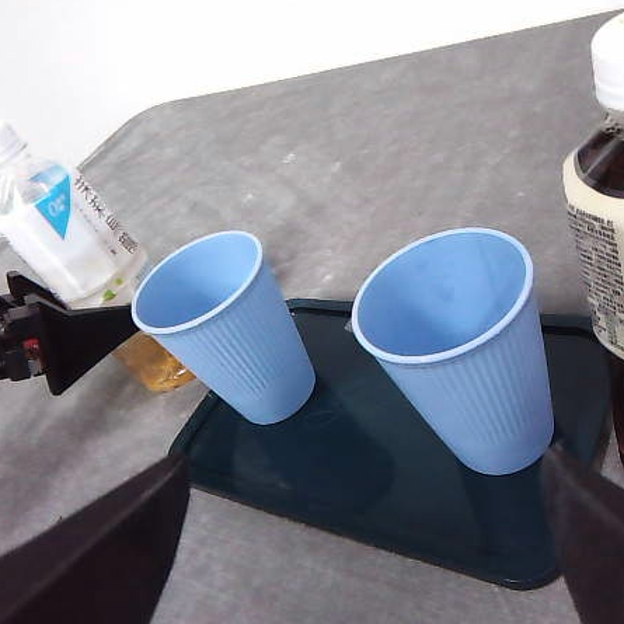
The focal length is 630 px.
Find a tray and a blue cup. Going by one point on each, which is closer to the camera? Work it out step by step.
Tray: at (355, 467), depth: about 35.9 cm
Blue cup: at (445, 313), depth: about 32.5 cm
Compare the depths: 32.5 < 35.9
Closer: blue cup
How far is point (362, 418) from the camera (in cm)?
38.2
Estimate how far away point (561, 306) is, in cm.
38.8
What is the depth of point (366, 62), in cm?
76.8
